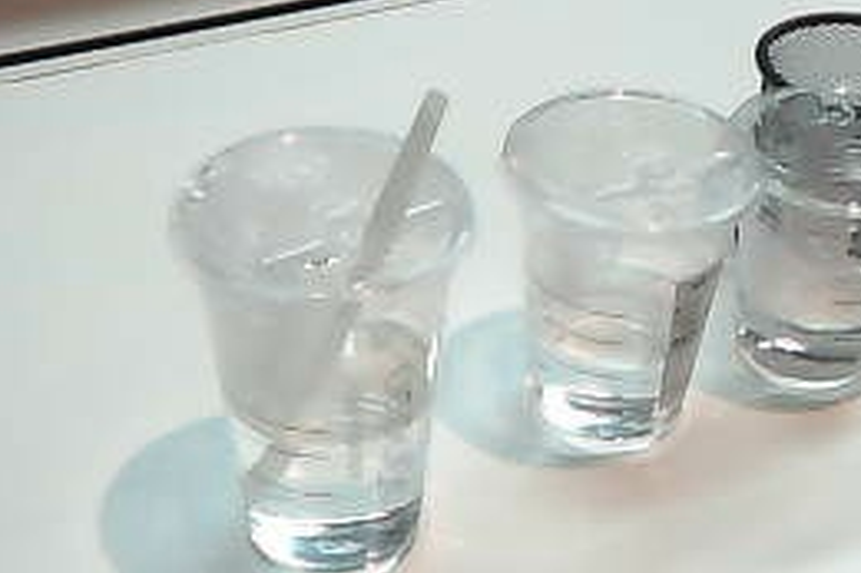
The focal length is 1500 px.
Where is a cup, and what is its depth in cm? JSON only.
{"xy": [319, 352], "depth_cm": 46.8}
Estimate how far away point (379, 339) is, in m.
0.470
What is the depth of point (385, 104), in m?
0.813
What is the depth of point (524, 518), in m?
0.578
